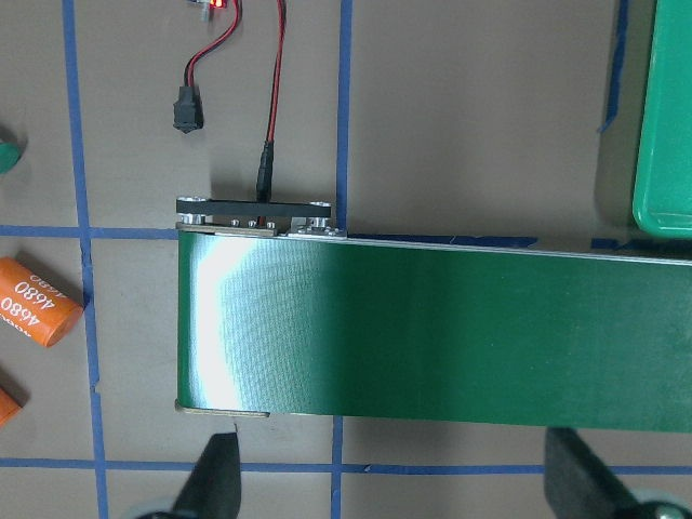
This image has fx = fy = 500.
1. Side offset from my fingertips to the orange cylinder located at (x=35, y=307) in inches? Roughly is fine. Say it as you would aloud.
left eleven inches
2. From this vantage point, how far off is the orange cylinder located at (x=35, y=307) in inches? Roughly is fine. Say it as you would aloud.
seventeen inches
